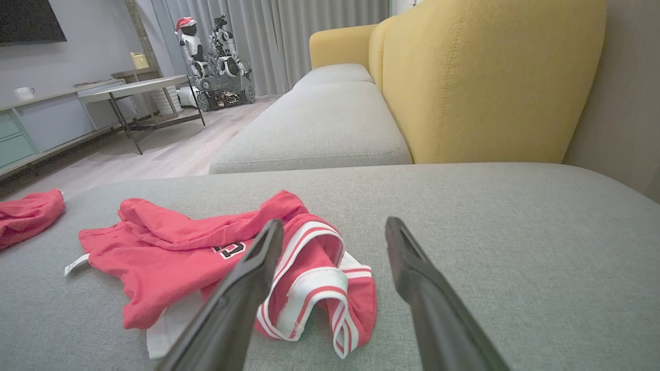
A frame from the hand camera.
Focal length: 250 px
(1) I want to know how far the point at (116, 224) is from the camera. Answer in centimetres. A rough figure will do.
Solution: 37 centimetres
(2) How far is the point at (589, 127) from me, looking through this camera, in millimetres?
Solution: 487 millimetres
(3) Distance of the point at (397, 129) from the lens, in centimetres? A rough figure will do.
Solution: 76 centimetres
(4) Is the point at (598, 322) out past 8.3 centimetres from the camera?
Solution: yes
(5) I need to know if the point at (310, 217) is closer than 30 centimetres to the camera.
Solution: yes
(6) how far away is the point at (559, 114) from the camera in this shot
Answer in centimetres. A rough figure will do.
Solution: 49 centimetres
